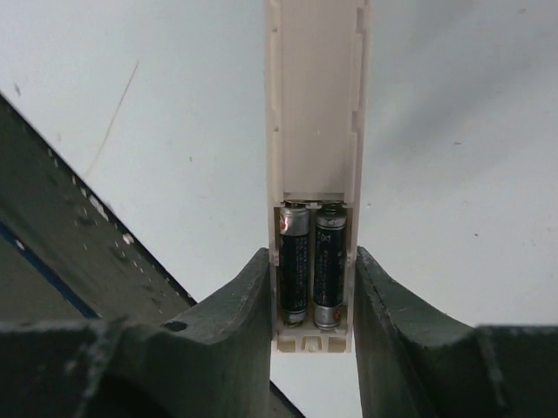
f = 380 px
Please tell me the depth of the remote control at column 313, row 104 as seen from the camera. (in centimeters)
Close to 10.6 cm.
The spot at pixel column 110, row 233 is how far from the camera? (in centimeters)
The spot at pixel column 110, row 233 sits about 23.2 cm away.
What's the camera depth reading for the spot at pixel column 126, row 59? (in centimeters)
It's roughly 20.2 cm from the lens.
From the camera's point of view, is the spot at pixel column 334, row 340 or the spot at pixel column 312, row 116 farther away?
The spot at pixel column 334, row 340 is the farther one.
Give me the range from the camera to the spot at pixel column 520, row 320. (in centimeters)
Close to 20.8 cm.
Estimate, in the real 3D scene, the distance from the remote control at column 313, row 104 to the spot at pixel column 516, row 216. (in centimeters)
They're about 15.1 cm apart.
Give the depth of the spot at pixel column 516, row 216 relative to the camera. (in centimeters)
Around 19.2 cm.
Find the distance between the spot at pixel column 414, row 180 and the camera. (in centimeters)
Roughly 19.6 cm from the viewpoint.
